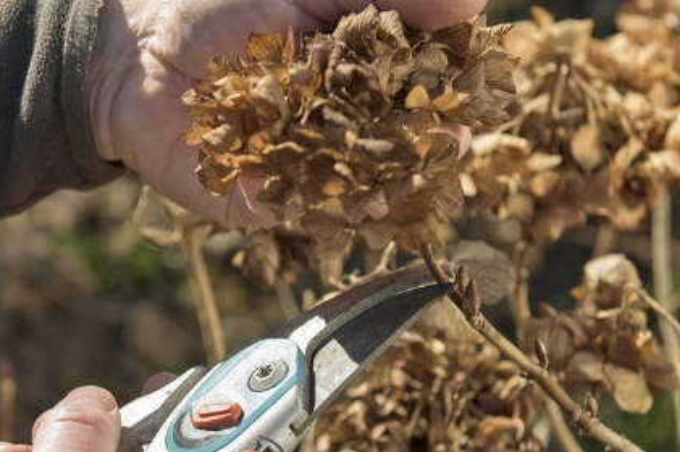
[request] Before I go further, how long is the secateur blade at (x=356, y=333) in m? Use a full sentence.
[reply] Based on the photo, the length of the secateur blade at (x=356, y=333) is estimated at 0.070 meters.
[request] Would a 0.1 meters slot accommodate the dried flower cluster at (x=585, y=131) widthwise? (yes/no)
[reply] yes
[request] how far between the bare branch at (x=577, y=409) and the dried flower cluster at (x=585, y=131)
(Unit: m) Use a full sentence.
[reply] In the real scene, the bare branch at (x=577, y=409) and the dried flower cluster at (x=585, y=131) are separated by 0.112 meters, point to point.
